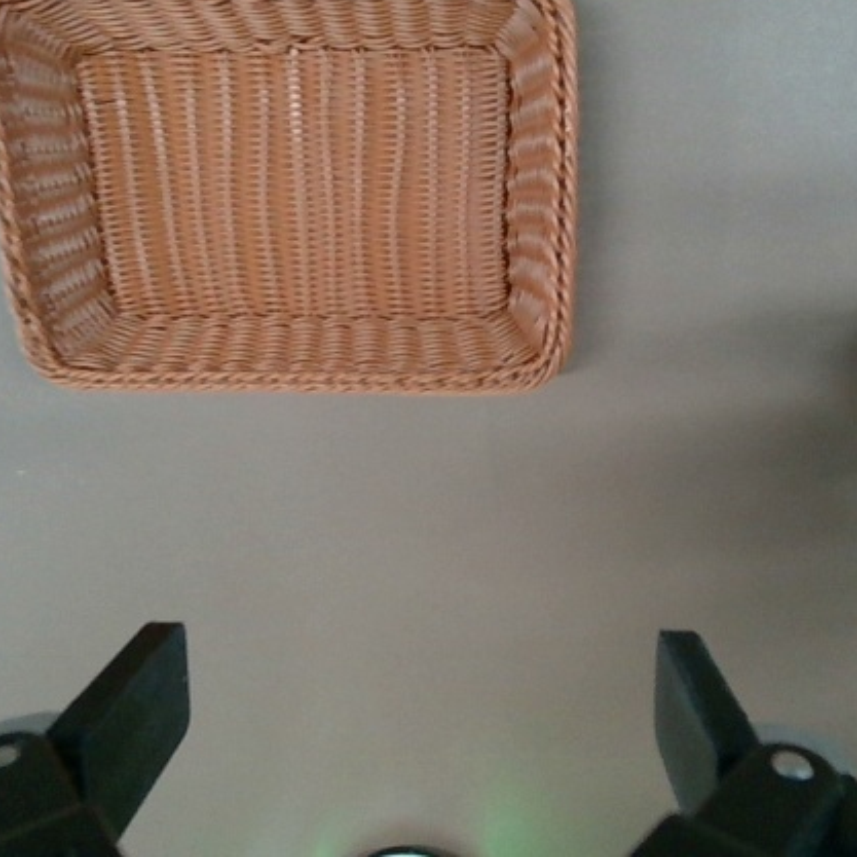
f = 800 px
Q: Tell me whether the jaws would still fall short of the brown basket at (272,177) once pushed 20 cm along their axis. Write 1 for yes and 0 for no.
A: 1
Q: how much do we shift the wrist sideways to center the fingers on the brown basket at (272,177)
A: Left 12.2 cm.
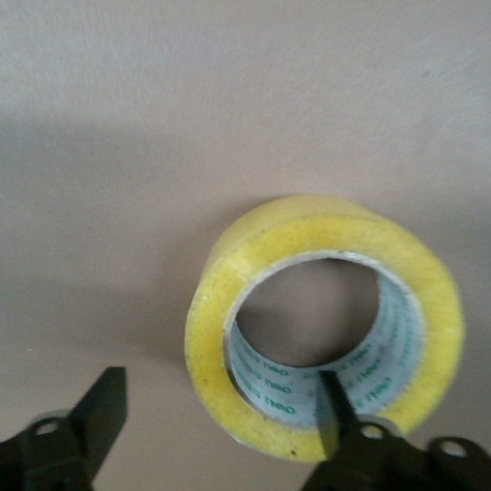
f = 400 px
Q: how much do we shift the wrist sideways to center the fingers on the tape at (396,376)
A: Right 7.3 cm.
